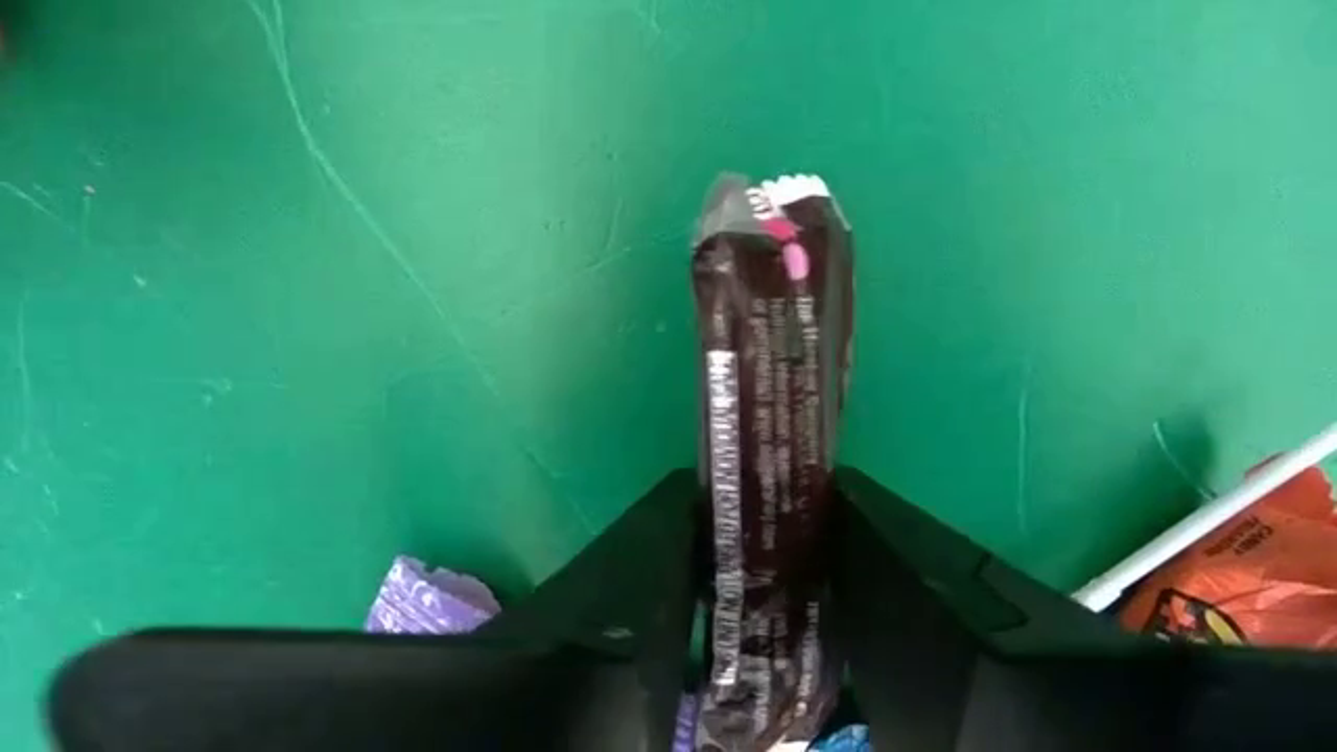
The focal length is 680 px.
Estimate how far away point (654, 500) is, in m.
0.090
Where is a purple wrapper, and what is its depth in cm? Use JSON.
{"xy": [423, 598], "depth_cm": 10.2}
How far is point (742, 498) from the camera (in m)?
0.083
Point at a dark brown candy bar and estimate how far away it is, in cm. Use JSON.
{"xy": [767, 441], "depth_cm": 8.2}
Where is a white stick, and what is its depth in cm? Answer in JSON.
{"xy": [1212, 519], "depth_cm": 10.0}
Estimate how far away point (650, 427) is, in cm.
10.5
